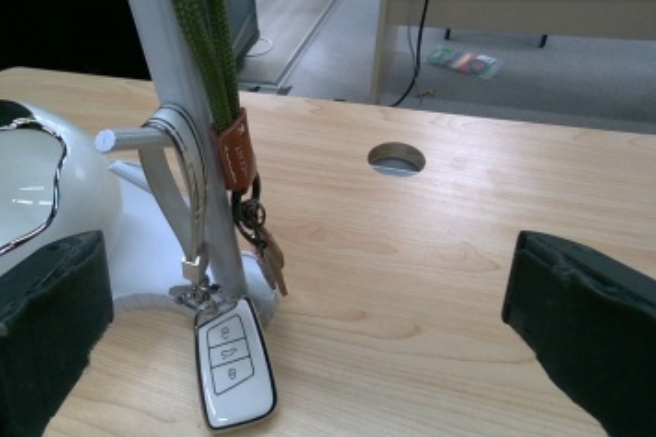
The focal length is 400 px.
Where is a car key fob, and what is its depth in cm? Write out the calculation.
Position in the image: (233, 358)
Edges: (199, 372), (265, 355)
Apparent span = √((265 − 199)² + (372 − 355)²) = 68 px
Physical span ≈ 3.6 cm
Depth = focal length × physical span / apparent span = 400 × 3.6 / 68 = 21.2 cm
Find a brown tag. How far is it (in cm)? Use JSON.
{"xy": [233, 142], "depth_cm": 16.9}
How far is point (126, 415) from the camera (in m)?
0.22
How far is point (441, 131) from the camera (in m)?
0.38
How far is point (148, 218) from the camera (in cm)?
30.9
